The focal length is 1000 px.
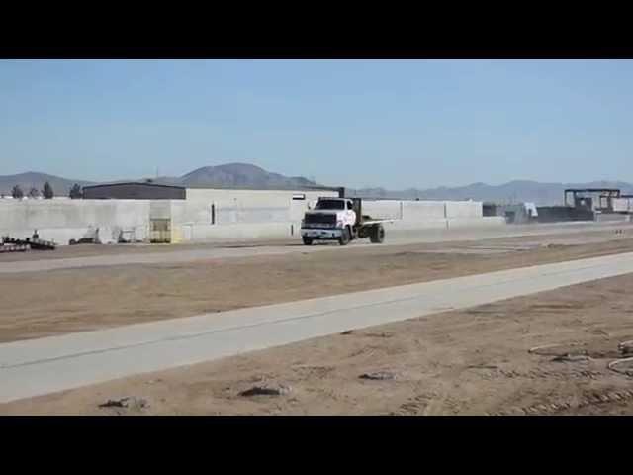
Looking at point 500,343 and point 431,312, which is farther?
point 431,312

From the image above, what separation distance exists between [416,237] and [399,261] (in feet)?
92.6

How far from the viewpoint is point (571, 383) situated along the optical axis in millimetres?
12812

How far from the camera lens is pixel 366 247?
51.8 m

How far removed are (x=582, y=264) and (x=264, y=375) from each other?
25.1 meters

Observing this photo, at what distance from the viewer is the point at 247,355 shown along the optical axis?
48.7 feet

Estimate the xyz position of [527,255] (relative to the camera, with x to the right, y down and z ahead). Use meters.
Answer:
(9.06, 0.79, 42.72)

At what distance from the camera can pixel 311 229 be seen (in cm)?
5300

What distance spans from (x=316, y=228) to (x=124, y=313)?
3223 centimetres

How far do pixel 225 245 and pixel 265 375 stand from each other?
40.3 m

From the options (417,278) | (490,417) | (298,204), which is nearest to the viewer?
(490,417)

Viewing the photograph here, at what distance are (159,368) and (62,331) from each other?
500 centimetres

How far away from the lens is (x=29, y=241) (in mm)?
47812

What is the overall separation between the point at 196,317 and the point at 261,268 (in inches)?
575

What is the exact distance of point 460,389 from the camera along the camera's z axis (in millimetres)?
12312

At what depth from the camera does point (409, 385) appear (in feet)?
41.1

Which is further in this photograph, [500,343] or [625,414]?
[500,343]

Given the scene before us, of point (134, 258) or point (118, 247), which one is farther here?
point (118, 247)

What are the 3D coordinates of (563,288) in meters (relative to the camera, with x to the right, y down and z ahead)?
(6.56, 1.35, 26.45)

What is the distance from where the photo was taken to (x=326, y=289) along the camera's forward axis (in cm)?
2639

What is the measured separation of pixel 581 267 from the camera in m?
34.5

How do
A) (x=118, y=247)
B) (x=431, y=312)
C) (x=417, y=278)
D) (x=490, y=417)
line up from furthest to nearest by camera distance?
1. (x=118, y=247)
2. (x=417, y=278)
3. (x=431, y=312)
4. (x=490, y=417)

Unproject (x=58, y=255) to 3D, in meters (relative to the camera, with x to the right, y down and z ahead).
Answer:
(-11.23, 0.80, 43.38)
